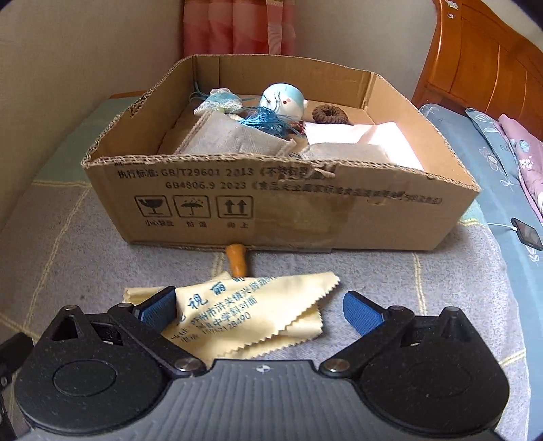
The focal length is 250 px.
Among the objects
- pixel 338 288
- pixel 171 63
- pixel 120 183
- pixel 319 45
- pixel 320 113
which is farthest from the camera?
pixel 319 45

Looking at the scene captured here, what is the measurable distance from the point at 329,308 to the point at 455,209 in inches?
4.34

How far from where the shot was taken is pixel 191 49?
55.9 cm

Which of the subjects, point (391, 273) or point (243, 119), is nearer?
point (391, 273)

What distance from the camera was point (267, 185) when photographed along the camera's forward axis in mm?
124

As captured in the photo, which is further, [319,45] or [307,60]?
[319,45]

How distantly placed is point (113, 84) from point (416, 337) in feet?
1.73

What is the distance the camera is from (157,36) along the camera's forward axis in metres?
0.42

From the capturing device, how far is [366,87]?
287mm

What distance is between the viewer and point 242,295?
136 millimetres

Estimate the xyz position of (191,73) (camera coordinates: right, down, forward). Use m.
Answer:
(-0.092, -0.202, 0.267)

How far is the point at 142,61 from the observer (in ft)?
1.34

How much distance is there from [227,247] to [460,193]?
15.7cm

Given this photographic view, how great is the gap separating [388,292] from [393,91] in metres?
0.22

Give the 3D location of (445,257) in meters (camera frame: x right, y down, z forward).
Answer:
(0.159, 0.022, 0.179)

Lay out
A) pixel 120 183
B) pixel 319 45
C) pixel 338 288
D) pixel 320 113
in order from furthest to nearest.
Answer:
1. pixel 319 45
2. pixel 320 113
3. pixel 338 288
4. pixel 120 183

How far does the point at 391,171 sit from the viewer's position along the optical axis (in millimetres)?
114

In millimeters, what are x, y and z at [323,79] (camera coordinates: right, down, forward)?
(80, -203, 286)

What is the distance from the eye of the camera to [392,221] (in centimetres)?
14.7

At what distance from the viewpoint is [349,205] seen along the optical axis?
0.14 meters

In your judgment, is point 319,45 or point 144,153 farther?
point 319,45

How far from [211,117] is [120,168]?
10.8 centimetres

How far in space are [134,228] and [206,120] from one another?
4.25 inches
